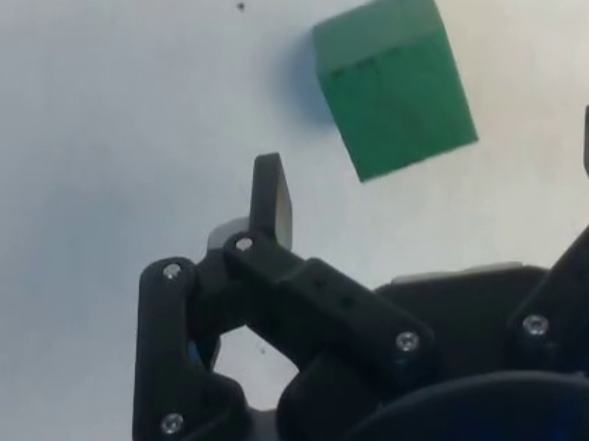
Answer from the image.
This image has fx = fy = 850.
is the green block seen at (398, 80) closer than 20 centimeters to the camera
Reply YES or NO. NO.
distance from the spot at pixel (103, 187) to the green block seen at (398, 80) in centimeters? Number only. 16.0
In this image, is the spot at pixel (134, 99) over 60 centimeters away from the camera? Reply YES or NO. NO.
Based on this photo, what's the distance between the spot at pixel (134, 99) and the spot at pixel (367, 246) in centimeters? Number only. 13.0
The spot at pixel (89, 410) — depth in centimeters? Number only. 47.3
